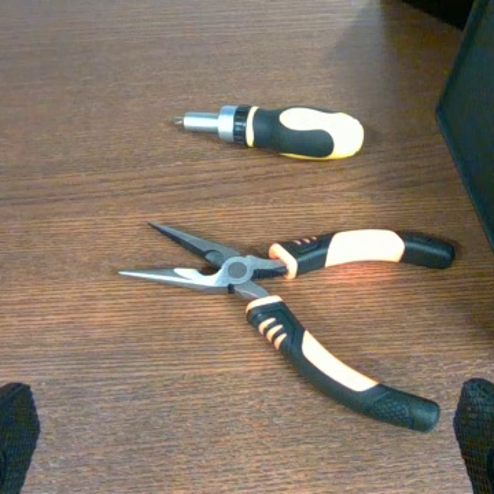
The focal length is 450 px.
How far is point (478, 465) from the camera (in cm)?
8.7
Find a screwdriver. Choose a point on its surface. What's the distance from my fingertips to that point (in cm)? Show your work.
Where the fingertips would meet: at (245, 405), depth ≈ 9.5 cm
Screwdriver: at (308, 132), depth ≈ 25.2 cm
Forward = object depth - fingertip depth = 25.2 - 9.5 = 15.7 cm
Right of the fingertips ≈ 3.4 cm
Down from the fingertips ≈ -9.9 cm
Straight-line distance = √(forward² + right² + down²) = √(15.7² + 3.4² + (-9.9)²) = 18.9 cm
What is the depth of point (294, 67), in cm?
32.7
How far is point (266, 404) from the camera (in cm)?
19.6
